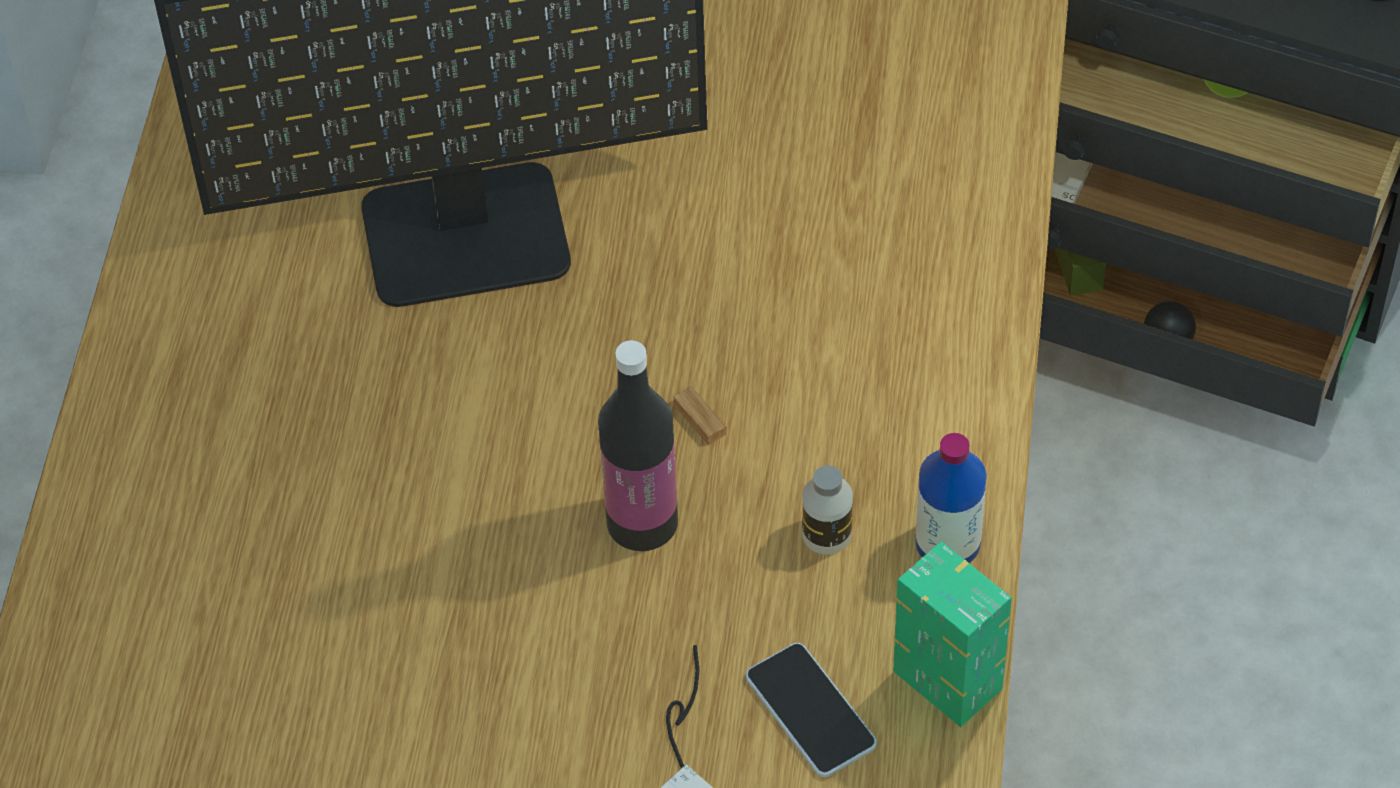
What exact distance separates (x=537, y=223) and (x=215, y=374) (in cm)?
40.0

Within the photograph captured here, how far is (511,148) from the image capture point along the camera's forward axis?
141.75 inches

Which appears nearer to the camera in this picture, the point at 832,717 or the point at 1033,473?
the point at 832,717

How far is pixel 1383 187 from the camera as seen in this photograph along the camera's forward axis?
13.259 ft

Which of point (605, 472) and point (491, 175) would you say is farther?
point (491, 175)

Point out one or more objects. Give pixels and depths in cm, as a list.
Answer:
- phone (811, 710): 333.5 cm
- bottle (638, 457): 332.0 cm

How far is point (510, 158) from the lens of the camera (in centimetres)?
361.4

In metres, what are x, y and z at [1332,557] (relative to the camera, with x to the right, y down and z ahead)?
(0.807, 0.209, 4.198)

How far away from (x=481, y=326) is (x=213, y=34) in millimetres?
476

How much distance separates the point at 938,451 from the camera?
334.6cm

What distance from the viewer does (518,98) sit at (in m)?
3.536

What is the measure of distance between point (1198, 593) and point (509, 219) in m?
1.063

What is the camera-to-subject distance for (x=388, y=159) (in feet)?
11.727

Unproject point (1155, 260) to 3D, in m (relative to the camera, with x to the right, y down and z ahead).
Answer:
(0.575, -0.169, 4.154)

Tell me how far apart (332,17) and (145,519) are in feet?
1.885

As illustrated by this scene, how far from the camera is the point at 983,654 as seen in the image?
10.657 feet

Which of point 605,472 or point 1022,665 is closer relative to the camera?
point 605,472

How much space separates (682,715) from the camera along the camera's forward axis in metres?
3.340
